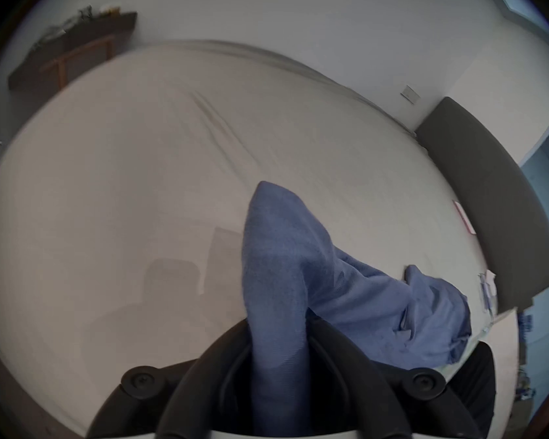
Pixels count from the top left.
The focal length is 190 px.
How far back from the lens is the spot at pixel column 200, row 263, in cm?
about 16 cm
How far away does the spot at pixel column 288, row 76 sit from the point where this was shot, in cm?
about 63 cm
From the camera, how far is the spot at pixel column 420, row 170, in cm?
about 53 cm
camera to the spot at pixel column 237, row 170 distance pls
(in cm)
about 23 cm
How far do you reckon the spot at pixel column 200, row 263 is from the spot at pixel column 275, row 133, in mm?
about 256 mm
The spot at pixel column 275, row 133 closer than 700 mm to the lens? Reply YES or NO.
YES
